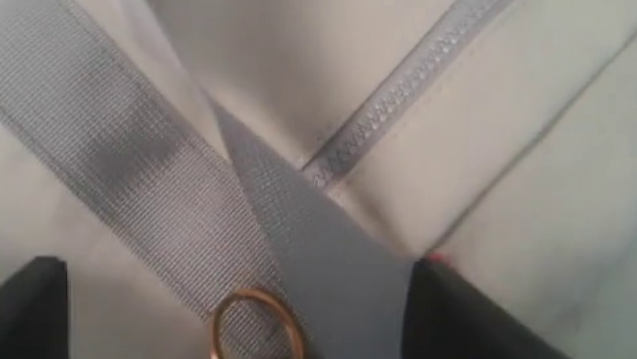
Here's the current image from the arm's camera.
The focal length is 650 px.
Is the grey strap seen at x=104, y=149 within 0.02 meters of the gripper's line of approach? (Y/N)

N

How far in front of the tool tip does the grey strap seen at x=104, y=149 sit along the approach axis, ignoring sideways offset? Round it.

For the fingertips to be even with the grey strap seen at x=104, y=149, the arm must advance 0.07 meters.

